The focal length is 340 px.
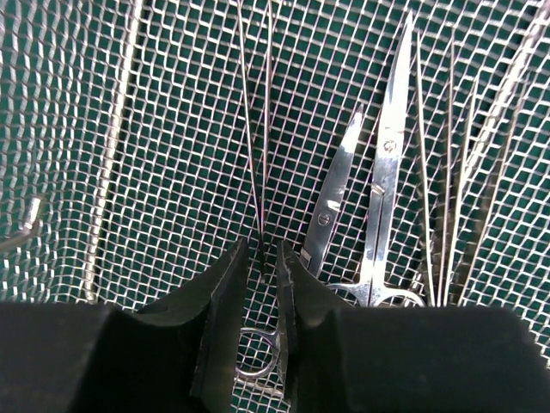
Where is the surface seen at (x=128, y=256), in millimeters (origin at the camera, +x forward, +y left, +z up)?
(163, 71, -22)

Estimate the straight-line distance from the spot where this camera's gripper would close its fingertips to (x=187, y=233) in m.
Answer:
0.036

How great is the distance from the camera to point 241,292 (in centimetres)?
13.4

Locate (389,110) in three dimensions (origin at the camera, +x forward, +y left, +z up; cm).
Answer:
(13.2, -4.5, 4.0)

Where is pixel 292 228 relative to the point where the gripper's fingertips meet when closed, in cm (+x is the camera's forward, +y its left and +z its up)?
(0.1, -1.4, 0.9)

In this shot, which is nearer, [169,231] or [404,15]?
[404,15]

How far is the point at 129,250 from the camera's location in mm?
162

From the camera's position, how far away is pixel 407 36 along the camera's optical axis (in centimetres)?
12.7

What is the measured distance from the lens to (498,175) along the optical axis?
135 millimetres

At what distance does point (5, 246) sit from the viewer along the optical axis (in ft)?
0.406

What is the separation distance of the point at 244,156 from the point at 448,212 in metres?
0.089

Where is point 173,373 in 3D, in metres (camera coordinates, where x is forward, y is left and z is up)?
(0.060, 0.018, -0.029)

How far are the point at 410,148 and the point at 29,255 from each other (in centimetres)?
19.1

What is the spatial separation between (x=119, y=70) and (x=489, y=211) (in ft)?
0.545

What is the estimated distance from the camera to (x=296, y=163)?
14.3cm

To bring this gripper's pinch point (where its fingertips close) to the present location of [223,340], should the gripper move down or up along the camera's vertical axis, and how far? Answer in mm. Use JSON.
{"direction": "down", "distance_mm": 24}

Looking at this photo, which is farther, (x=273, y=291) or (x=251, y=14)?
(x=273, y=291)

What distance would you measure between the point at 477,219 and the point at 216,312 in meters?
0.114

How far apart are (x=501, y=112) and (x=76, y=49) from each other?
17.8 cm

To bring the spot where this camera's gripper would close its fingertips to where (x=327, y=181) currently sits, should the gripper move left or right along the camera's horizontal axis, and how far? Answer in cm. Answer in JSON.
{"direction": "right", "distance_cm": 2.8}

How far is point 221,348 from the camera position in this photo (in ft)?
0.344

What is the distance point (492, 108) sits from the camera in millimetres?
130

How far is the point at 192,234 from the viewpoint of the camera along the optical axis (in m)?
0.155

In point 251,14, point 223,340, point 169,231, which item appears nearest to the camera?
point 223,340

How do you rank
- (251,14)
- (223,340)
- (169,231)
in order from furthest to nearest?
(169,231), (251,14), (223,340)

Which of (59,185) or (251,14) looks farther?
(59,185)

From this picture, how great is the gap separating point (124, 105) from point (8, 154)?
0.219ft
